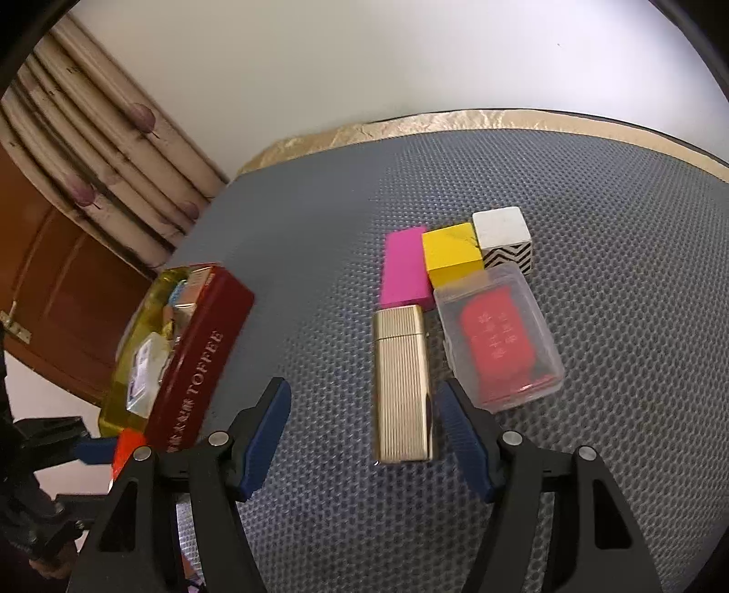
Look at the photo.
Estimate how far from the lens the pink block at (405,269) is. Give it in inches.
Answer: About 6.3 in
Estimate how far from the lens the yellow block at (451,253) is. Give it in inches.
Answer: About 5.4 in
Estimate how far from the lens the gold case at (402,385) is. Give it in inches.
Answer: About 5.0 in
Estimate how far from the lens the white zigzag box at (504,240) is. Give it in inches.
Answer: About 4.8 in
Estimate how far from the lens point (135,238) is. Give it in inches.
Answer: About 23.3 in
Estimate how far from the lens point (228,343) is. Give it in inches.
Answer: About 8.5 in
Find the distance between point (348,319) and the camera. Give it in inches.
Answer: About 7.0 in
